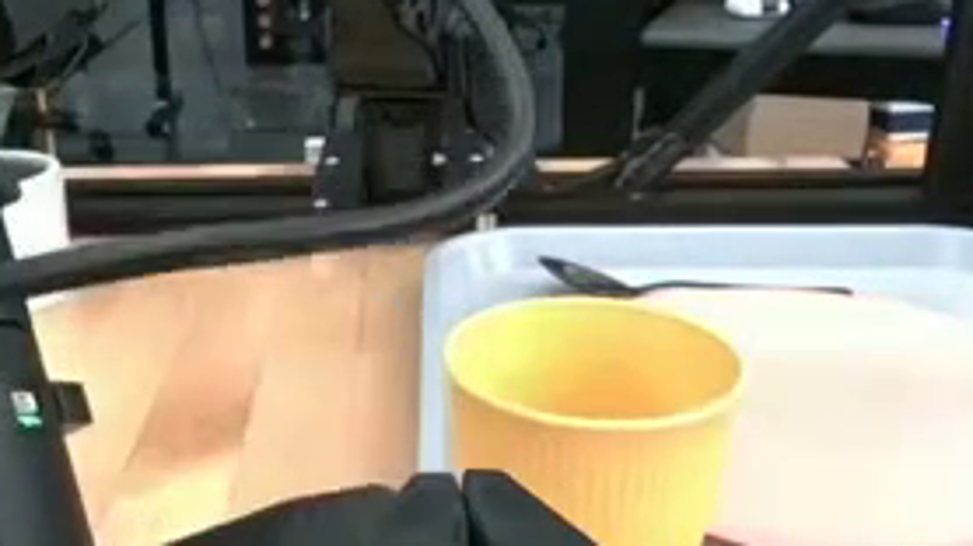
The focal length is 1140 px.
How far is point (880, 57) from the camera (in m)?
0.982
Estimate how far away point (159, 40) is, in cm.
349.2
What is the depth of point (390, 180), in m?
0.734
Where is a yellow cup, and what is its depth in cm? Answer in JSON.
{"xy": [593, 379], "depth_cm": 32.6}
